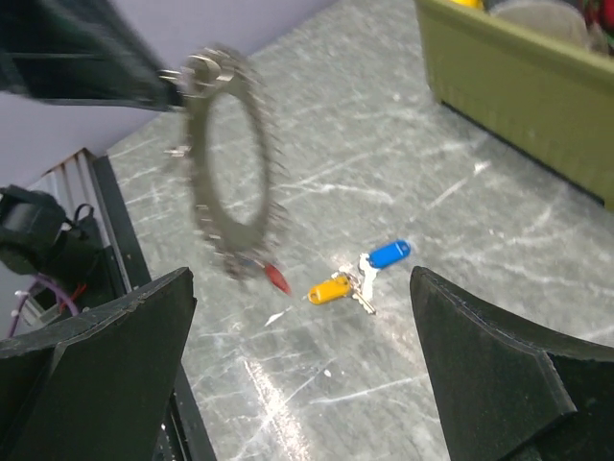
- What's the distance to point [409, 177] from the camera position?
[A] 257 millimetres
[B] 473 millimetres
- B
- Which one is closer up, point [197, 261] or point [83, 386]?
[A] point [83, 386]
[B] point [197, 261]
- A
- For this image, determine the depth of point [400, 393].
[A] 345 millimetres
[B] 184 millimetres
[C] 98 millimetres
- A
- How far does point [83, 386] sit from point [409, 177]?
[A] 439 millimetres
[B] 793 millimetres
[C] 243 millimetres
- A
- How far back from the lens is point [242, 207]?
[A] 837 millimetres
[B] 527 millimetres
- B
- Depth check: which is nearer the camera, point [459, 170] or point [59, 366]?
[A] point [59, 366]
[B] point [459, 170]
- A
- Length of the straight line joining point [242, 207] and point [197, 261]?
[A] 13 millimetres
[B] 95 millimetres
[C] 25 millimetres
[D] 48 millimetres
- B
